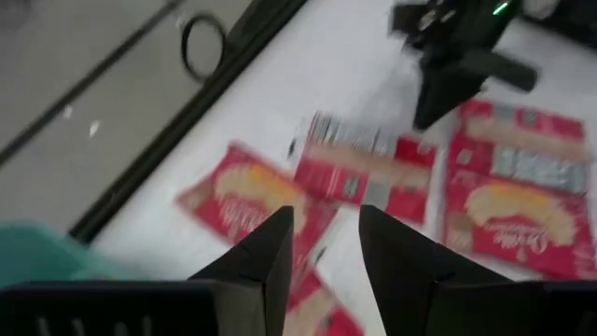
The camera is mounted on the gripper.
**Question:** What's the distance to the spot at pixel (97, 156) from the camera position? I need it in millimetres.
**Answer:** Estimated at 1280 millimetres.

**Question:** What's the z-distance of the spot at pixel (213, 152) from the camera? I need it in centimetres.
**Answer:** Close to 38.2 centimetres.

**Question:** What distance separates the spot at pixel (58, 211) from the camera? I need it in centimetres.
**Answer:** 119.2 centimetres from the camera.

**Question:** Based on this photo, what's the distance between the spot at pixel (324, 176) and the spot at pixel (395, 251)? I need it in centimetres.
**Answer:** It comes to 29.3 centimetres.

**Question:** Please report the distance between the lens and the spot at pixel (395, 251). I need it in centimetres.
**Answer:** 7.5 centimetres.

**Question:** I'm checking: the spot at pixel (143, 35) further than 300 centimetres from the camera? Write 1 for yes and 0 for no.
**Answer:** 0

